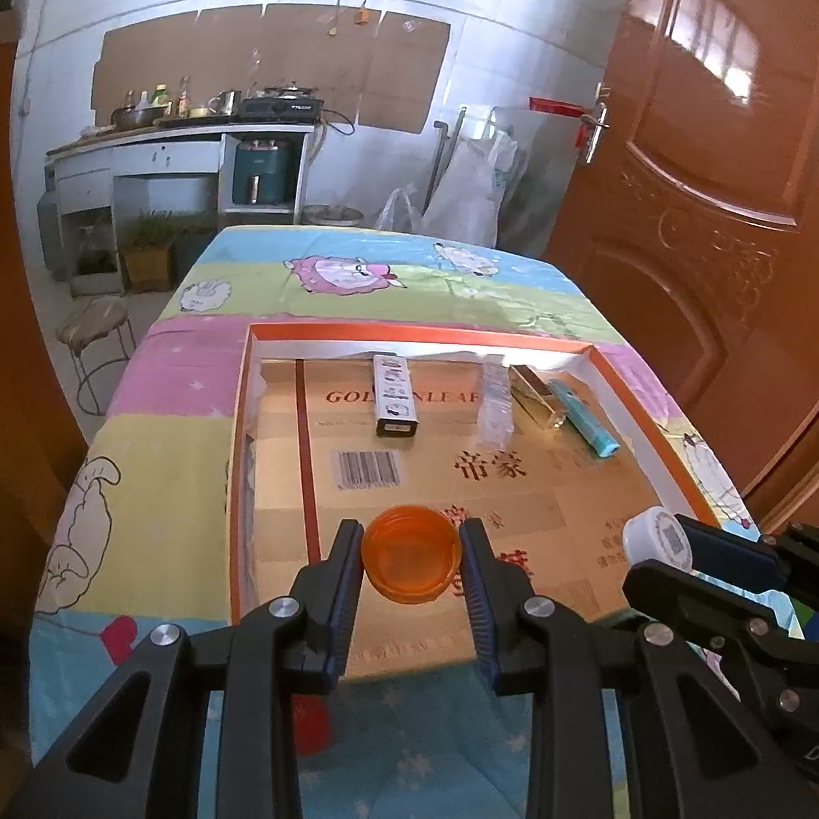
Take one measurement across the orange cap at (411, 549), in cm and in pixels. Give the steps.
True size ≈ 2.9 cm
Edges: (411, 505), (411, 603)
Apparent size = 603 - 505 = 98 px
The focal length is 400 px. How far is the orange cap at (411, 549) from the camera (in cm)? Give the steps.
Distance from the camera = focal length × true size / apparent size = 400 × 2.9 / 98 = 11.8 cm
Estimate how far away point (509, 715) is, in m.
0.146
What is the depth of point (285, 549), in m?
0.179
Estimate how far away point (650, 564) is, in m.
0.104
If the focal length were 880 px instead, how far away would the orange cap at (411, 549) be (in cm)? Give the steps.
Distance from the camera = focal length × true size / apparent size = 880 × 2.9 / 98 = 26.0 cm
